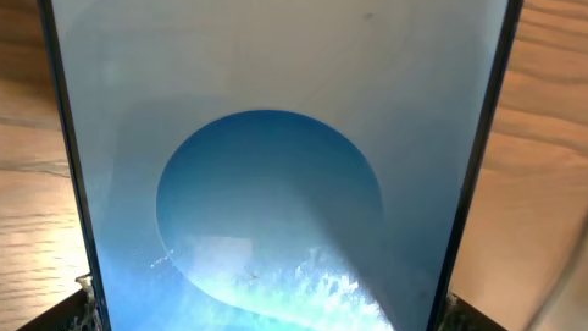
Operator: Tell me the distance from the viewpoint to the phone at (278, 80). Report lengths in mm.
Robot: 65
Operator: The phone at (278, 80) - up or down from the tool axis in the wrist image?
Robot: up
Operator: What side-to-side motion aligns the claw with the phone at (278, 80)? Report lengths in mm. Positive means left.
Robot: -2
